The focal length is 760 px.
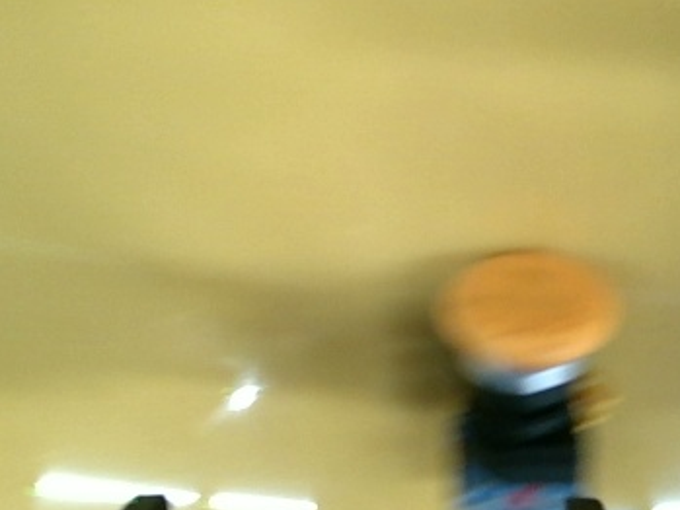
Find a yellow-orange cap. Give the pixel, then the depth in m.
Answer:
(527, 347), 0.175 m

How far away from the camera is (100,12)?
0.566 feet

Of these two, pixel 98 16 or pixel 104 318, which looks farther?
pixel 104 318

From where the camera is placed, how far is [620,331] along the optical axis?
7.89 inches

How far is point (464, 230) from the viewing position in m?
0.190

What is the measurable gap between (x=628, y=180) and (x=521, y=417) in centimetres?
6.4

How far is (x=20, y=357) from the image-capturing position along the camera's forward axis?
226 mm

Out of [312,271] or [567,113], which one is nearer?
[567,113]

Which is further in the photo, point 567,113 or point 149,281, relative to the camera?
point 149,281

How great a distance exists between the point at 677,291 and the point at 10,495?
0.713 feet

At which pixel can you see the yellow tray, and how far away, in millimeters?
(380, 72), 172 millimeters

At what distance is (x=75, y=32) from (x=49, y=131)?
2.6 cm

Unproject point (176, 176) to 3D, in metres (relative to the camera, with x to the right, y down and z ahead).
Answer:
(-0.040, -0.019, 0.191)

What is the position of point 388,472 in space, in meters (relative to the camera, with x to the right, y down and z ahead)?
(0.016, 0.068, 0.235)

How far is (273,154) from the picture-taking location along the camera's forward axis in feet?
0.607

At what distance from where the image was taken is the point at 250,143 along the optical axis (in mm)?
184

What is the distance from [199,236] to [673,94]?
0.121m

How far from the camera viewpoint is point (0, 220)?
203 mm

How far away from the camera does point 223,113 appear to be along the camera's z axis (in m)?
0.181
